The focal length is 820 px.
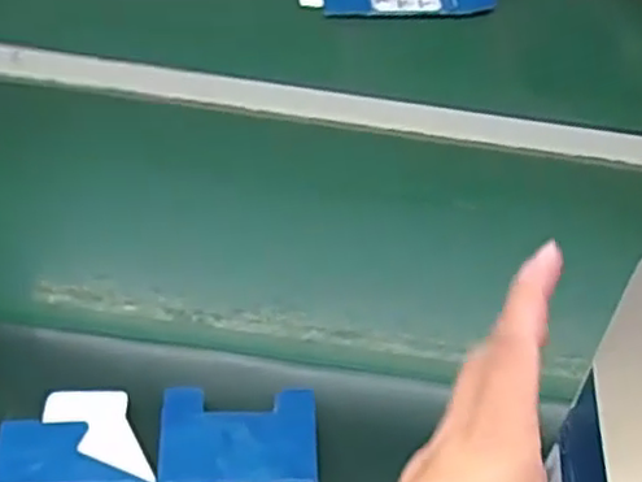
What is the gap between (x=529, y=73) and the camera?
95.6 cm

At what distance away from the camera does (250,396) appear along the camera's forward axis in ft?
1.47

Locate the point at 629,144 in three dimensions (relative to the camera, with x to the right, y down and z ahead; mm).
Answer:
(241, -75, 635)

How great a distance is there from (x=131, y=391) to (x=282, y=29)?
1.391 ft

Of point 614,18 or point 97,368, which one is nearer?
point 97,368

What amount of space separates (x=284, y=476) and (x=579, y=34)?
0.70 meters

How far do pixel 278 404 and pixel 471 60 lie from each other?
0.44 meters

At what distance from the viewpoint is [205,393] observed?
445mm

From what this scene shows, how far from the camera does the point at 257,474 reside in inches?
16.24

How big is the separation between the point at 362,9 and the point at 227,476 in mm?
496

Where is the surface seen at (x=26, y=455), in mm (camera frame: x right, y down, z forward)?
(-145, 106, 413)

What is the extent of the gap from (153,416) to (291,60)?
0.41 meters

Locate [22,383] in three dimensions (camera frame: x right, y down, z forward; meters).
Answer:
(-0.161, 0.078, 0.456)

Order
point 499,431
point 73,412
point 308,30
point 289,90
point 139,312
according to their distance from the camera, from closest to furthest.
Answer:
point 499,431
point 73,412
point 139,312
point 289,90
point 308,30

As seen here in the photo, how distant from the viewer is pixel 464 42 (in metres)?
0.77

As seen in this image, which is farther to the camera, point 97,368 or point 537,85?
point 537,85

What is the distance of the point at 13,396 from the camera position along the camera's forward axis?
0.45 m

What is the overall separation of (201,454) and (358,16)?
1.566ft

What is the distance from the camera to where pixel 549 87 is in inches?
37.49

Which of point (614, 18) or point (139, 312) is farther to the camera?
point (614, 18)

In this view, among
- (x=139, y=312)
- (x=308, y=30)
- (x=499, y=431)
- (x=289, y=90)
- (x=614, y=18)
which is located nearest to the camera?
(x=499, y=431)

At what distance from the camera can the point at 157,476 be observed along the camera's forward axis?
1.353 ft

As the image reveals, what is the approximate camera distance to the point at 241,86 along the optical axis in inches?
26.16
